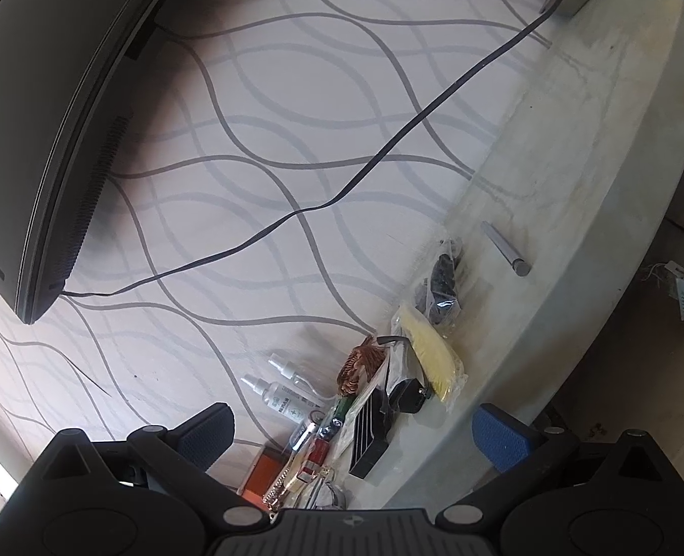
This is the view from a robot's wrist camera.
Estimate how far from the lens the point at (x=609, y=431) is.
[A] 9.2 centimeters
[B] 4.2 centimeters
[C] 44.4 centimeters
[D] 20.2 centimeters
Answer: D
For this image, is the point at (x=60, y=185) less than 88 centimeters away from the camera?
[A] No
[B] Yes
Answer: B
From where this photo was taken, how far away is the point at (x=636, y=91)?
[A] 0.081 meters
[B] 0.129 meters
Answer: B
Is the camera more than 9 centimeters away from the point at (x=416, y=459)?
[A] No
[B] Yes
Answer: B
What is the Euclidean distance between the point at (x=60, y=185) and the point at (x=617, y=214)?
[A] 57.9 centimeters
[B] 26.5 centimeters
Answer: A
